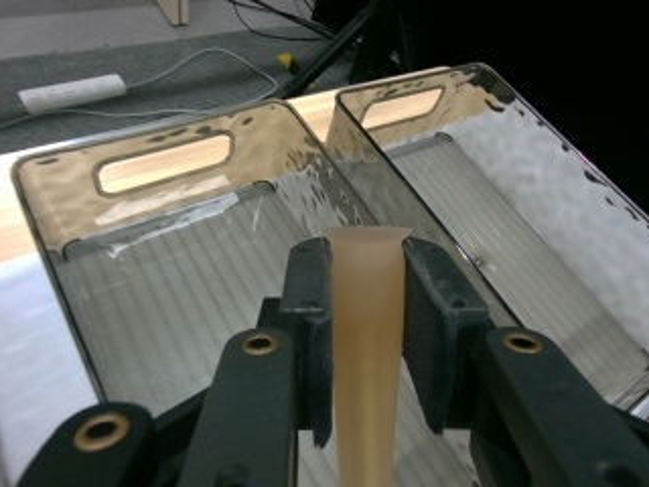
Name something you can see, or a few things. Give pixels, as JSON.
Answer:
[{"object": "tan wooden utensil handle", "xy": [366, 305]}]

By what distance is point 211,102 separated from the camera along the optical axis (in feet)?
4.60

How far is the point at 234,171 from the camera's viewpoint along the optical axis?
12.15 inches

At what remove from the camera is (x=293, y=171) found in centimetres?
30.3

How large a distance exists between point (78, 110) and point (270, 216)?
3.963ft

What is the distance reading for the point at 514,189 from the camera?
377 mm

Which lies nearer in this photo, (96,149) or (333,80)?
(96,149)

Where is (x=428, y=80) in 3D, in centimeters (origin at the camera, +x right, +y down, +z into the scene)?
(8.1, -12.7, 33.9)

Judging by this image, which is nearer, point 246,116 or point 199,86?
point 246,116

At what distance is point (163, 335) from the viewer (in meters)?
0.26

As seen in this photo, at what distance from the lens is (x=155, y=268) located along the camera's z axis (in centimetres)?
27.8

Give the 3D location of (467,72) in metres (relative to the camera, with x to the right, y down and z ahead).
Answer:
(0.117, -0.141, 0.359)

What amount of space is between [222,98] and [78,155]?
1288 millimetres

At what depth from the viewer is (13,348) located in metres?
0.23

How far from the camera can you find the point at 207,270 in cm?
28.5

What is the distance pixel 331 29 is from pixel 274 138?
1651 mm

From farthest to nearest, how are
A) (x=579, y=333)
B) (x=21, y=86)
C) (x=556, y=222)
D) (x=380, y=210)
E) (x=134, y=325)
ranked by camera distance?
1. (x=21, y=86)
2. (x=556, y=222)
3. (x=579, y=333)
4. (x=380, y=210)
5. (x=134, y=325)

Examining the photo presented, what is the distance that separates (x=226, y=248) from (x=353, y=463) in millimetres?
226
